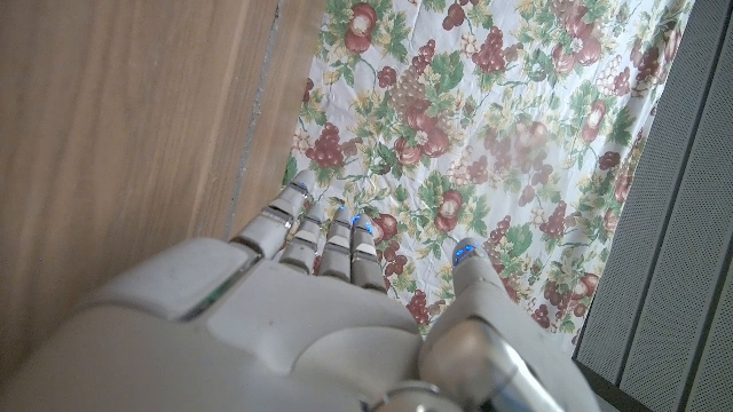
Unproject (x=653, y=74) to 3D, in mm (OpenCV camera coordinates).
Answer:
(695, -319, 631)

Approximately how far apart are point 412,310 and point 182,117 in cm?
59.6

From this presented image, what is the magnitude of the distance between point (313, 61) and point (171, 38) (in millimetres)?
451

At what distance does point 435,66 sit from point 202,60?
520 millimetres

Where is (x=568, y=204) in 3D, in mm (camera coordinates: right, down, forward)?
(512, -26, 663)

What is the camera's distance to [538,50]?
0.596m

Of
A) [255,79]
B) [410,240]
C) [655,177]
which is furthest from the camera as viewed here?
[655,177]

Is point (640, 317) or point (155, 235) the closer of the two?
point (155, 235)

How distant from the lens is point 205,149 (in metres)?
0.206

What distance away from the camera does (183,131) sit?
0.565ft

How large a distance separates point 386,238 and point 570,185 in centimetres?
49.3

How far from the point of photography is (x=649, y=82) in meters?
0.633

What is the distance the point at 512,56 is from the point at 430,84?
8.06 inches

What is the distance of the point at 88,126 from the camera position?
0.355 feet

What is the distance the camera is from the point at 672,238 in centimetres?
105.7

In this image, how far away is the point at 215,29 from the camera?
179 millimetres

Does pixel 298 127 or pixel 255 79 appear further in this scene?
pixel 298 127

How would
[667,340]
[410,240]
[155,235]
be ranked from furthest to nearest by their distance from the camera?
[667,340] > [410,240] > [155,235]

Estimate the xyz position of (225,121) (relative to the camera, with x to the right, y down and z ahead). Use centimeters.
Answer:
(-12.9, -7.6, 22.7)

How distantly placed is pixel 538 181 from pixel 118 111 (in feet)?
2.463

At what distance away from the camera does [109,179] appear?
12.5 cm

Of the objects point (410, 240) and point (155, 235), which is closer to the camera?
point (155, 235)

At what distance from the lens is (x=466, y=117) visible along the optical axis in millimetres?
595
